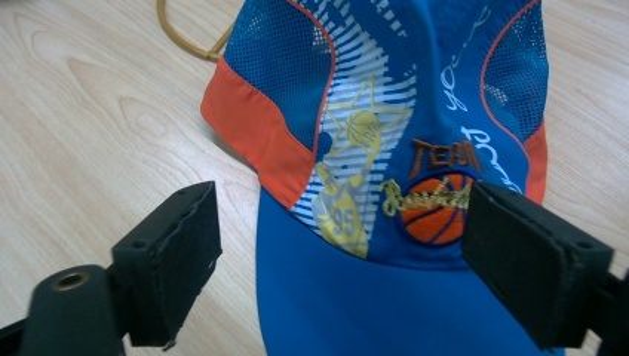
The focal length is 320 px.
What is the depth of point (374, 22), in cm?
12.0
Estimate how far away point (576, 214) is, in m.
0.187
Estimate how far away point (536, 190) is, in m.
0.180
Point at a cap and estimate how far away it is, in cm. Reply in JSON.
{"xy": [374, 100], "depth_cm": 12.7}
